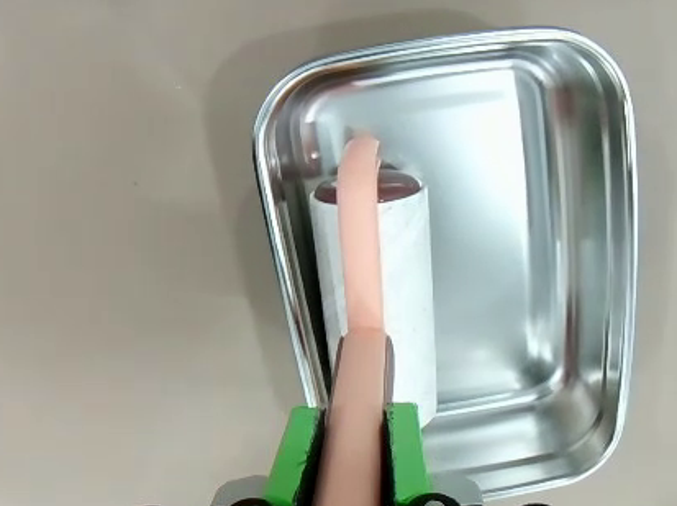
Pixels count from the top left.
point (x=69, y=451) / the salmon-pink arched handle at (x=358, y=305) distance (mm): 217
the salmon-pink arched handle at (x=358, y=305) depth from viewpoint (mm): 182
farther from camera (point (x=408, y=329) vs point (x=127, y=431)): point (x=127, y=431)
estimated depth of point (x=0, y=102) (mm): 235
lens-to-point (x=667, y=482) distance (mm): 305
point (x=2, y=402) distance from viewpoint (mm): 288
